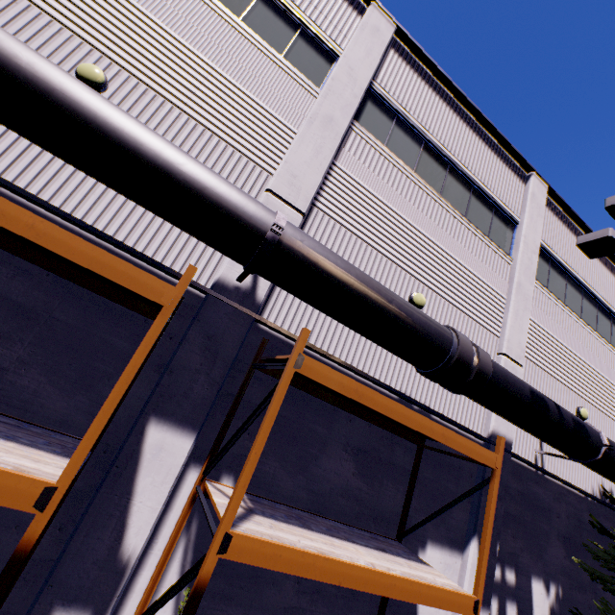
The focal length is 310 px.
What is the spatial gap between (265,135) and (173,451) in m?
6.49

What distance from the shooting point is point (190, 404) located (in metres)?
5.08

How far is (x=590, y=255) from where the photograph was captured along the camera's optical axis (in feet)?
24.7

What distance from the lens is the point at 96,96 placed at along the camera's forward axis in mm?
3998

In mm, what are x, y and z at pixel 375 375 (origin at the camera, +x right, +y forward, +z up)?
(1558, 7070, -1558)

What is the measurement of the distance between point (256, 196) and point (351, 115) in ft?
11.8

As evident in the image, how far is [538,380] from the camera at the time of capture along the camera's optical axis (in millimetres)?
9844

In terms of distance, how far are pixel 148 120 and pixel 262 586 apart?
8.61 metres

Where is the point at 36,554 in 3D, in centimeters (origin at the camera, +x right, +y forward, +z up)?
(-366, 414, -333)

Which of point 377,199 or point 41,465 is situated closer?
point 41,465

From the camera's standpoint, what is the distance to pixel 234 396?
5.62 meters

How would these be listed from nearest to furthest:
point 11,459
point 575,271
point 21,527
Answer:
point 11,459 < point 21,527 < point 575,271

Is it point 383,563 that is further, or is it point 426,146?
point 426,146

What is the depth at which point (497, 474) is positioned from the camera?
219 inches

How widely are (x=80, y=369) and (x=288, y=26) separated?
30.0 ft

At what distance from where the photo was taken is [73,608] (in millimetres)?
4062

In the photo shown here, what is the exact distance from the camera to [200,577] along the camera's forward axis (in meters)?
3.29

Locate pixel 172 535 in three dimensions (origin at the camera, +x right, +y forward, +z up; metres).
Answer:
(-2.08, 4.74, -3.52)

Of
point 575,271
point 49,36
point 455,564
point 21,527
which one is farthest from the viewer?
point 575,271

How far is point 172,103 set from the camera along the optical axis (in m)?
6.00

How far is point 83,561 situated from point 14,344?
3.14 meters

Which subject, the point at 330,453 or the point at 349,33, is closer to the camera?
the point at 330,453

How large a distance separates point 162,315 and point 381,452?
18.4 feet
